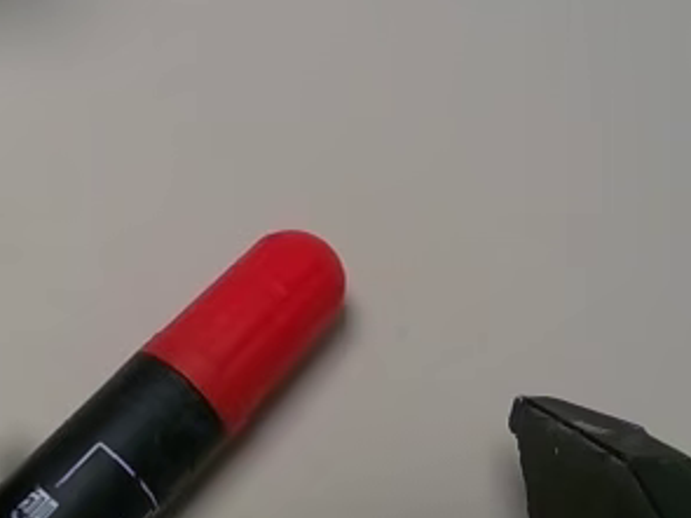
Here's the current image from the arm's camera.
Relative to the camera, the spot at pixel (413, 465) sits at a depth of 0.139 m.
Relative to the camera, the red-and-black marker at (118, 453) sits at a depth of 0.113 m.
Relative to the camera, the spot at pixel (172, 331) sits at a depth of 0.126 m.
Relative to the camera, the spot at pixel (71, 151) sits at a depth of 0.150 m.
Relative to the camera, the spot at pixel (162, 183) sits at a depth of 0.152 m.
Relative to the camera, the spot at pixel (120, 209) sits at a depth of 0.147 m.
